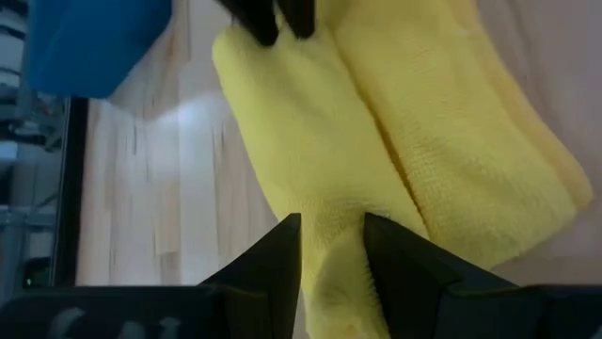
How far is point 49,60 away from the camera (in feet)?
0.935

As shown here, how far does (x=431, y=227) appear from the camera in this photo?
10.0 centimetres

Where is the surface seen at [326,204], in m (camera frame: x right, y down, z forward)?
(0.008, 0.011, 0.108)

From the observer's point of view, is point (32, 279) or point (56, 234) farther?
point (32, 279)

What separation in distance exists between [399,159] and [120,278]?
0.281 metres

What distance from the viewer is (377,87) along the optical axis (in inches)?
4.66

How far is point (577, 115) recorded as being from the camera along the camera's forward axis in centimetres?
9.2

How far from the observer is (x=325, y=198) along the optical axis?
0.357ft

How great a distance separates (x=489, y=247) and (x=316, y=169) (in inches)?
2.41

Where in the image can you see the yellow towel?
(335, 268)

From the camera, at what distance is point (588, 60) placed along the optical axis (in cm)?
9.2

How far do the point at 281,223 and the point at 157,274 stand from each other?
7.42 inches

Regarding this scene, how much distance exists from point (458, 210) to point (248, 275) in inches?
2.74

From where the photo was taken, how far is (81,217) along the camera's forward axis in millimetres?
366

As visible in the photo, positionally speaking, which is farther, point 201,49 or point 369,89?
point 201,49

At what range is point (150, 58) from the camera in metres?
0.296

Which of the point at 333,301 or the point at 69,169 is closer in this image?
the point at 333,301

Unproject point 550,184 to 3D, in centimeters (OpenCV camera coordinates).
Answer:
(7.0, 0.3, 8.6)
